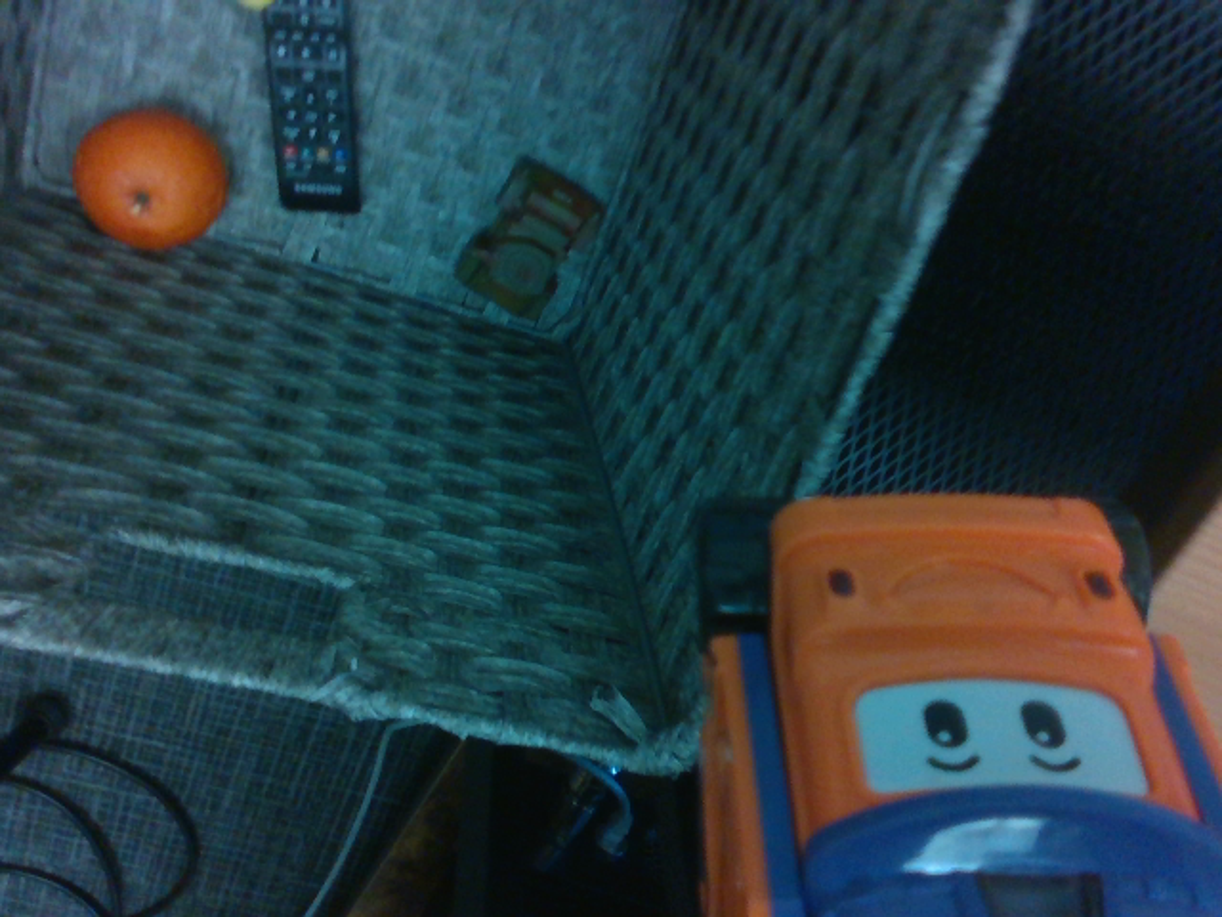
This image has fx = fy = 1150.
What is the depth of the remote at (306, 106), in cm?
61.8
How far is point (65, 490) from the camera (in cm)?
45.8
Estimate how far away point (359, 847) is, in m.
1.049
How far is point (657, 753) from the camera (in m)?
0.445
